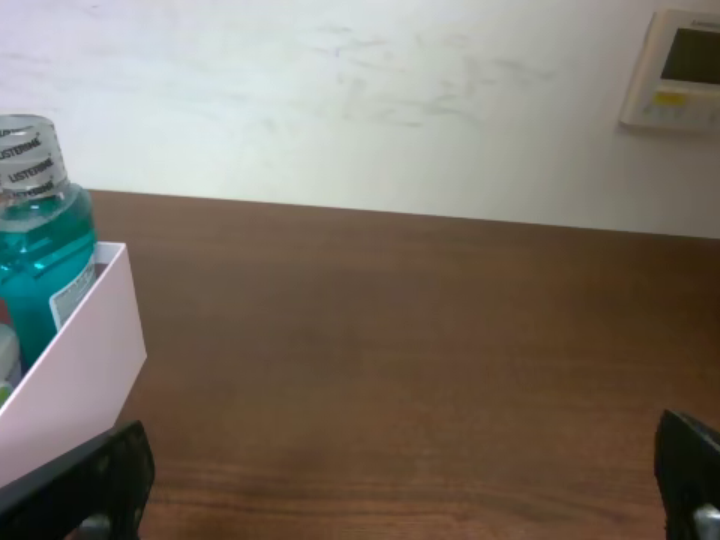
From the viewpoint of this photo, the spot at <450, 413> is 33.5 centimetres away.
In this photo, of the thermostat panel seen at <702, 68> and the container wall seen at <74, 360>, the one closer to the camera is the container wall.
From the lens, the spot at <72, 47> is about 53.1 centimetres away.
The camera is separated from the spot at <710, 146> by 57.4 centimetres.
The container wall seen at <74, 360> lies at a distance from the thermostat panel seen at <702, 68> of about 65.0 centimetres.
